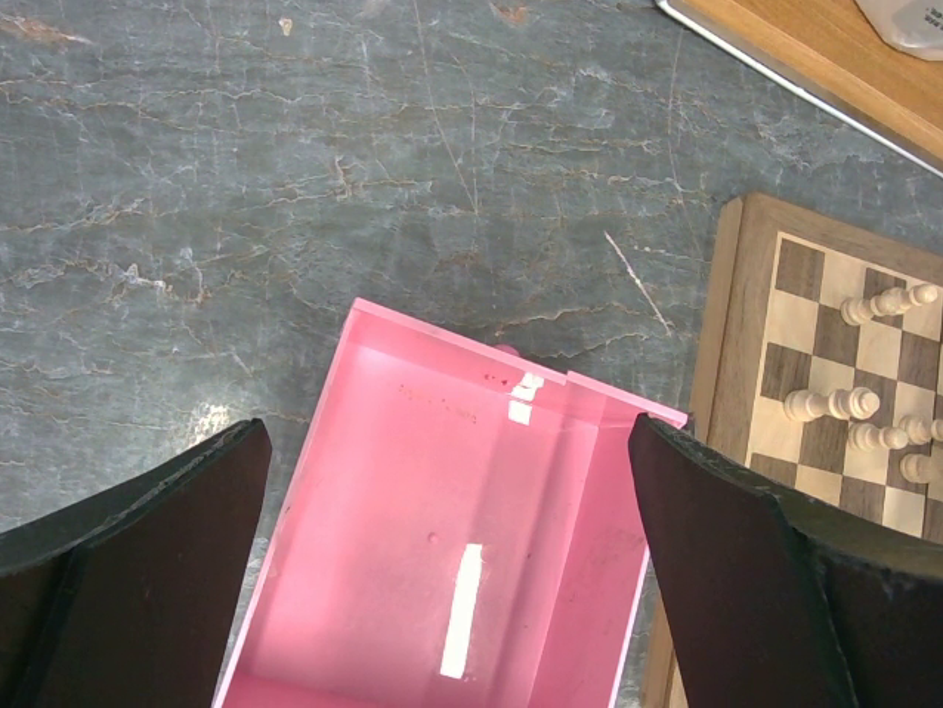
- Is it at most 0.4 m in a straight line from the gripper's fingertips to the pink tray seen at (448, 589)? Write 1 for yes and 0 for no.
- 1
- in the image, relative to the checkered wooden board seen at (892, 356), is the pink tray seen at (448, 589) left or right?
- left
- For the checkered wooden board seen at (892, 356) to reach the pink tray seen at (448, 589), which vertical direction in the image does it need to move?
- down
